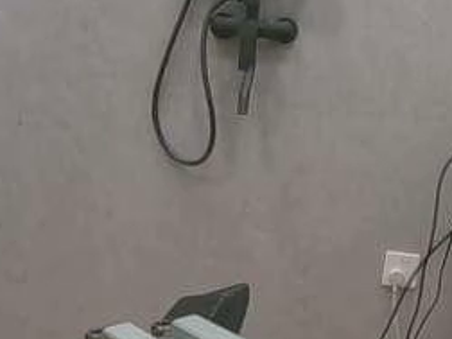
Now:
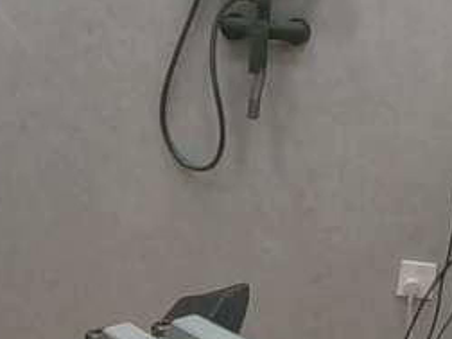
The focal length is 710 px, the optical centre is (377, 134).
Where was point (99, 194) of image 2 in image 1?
[93, 188]
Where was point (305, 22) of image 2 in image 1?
[292, 21]
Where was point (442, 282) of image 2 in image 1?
[424, 269]
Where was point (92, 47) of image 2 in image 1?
[86, 46]
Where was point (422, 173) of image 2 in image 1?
[406, 166]
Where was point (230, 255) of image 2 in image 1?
[221, 247]
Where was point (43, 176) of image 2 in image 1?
[39, 171]
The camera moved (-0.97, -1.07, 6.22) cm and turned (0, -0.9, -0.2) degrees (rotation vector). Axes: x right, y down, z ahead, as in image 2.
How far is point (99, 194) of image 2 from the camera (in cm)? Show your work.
Match in image 1: (93, 188)
Lens distortion: small
Without the rotation = (93, 188) rotated by (0, 0.9, 0.2) degrees = (106, 187)
Parallax in x = 106 − 99 = 7 px, too small to triangulate
Depth by eye ≈ 161.0 cm
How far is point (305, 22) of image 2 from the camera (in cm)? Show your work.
Match in image 1: (292, 21)
Lens distortion: small
Without the rotation = (292, 21) rotated by (0, 0.9, 0.2) degrees = (304, 21)
Parallax in x = 304 − 305 = -1 px, too small to triangulate
Depth by eye ≈ 155.5 cm
